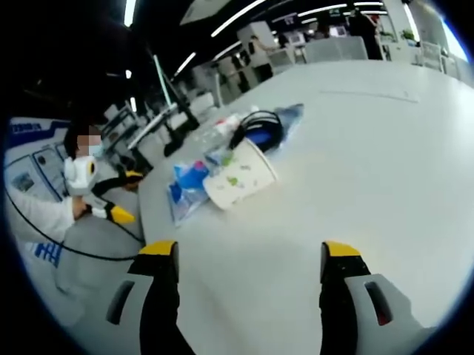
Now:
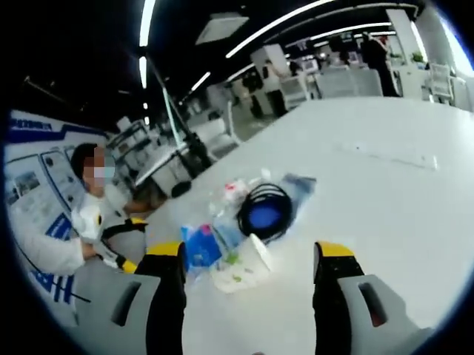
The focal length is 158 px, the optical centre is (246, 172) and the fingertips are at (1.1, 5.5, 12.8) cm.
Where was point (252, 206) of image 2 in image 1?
[245, 133]
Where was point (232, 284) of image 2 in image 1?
[227, 189]
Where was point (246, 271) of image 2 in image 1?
[243, 169]
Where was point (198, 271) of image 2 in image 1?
[192, 197]
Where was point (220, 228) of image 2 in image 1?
[213, 156]
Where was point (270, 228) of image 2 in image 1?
[264, 143]
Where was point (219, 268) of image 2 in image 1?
[213, 175]
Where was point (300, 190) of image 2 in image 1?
[289, 116]
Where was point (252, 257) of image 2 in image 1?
[249, 152]
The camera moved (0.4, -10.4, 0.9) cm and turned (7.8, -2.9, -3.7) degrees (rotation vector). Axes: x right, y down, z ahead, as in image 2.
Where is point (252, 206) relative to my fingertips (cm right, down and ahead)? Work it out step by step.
Match in image 1: (245, 133)
Lens distortion: small
Corrected for the turn = (245, 133) rotated by (-7.8, 2.9, 3.7) degrees = (255, 155)
Disparity in y = 155 - 206 = -51 px
Pixels from centre = 155 - 172 = -17 px
Depth = (focal length × move down - pixels from centre × move ahead) / disparity = (158 × (-10.4) - (-17) × 0.9) / (-51) = (-1643.2 - (-15.3)) / (-51) = -1627.9 / (-51) = 31.9 cm
Right of the camera ≈ 1.3 cm
Down from the camera ≈ 7.0 cm
Offset = (right, down, depth) - fingertips = (1.3, 7.0, 31.9) - (1.1, 5.5, 12.8) = (0.2, 1.5, 19.1) cm
Between the fingers? no
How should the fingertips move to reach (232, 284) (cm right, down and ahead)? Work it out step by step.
Match in image 1: (227, 189)
Lens distortion: too large to triangulate
Estimated depth ≈ 16.2 cm
Right of the camera ≈ -1.8 cm
Down from the camera ≈ 14.2 cm
Offset = (right, down, depth) - fingertips = (-1.8, 14.2, 16.2) - (1.1, 5.5, 12.8) = (-2.9, 8.7, 3.4) cm
Between the fingers? no
